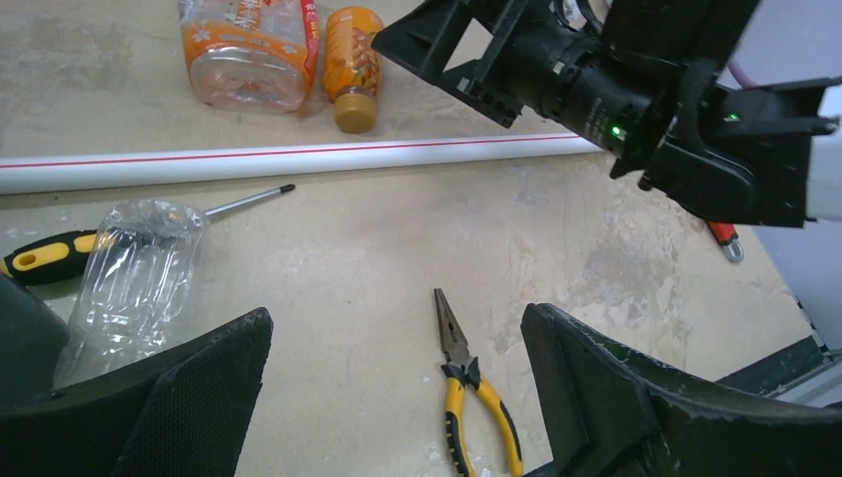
Input: Which way would you flick the screwdriver at 48,262, left or right from the camera's view, to widen its gap to the yellow-handled pliers at 460,370?
Output: Left.
Input: If every pixel's x is replaced by image width minus x, does the yellow-handled pliers at 460,370 then sit to the right or left of the screwdriver at 48,262?
Output: Left.
